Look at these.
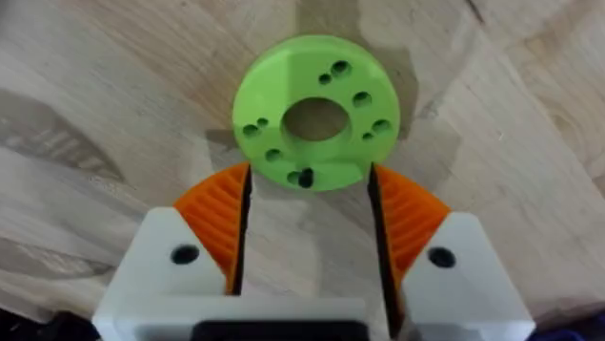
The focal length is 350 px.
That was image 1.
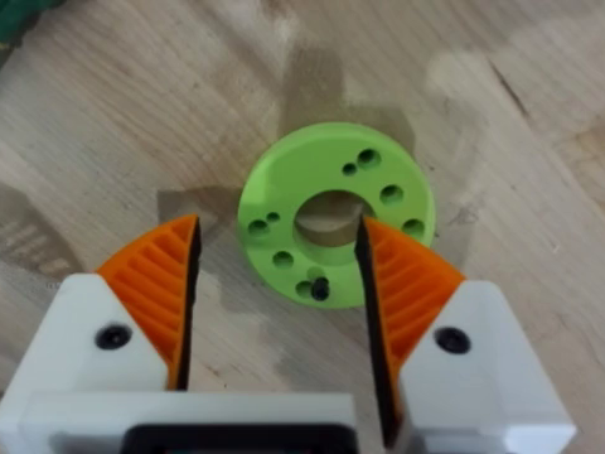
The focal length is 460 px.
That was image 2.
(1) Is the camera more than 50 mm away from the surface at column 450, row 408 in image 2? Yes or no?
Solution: Yes.
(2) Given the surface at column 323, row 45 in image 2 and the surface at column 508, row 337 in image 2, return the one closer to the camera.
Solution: surface at column 508, row 337 in image 2
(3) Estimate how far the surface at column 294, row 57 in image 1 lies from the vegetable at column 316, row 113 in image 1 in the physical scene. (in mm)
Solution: 46
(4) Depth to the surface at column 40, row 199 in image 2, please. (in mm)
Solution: 221
